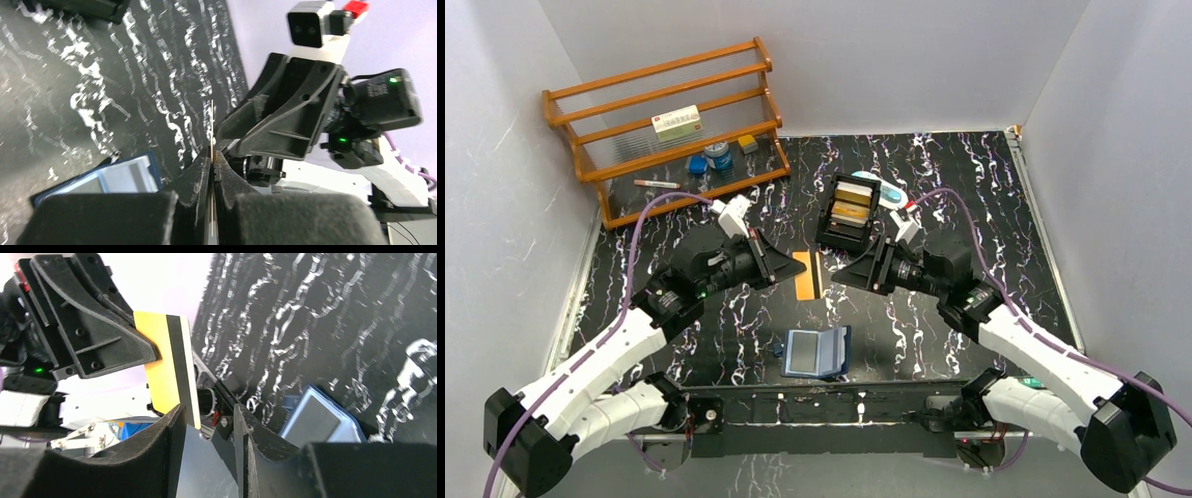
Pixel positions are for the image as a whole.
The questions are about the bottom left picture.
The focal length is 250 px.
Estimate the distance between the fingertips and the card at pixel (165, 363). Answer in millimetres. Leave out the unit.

50

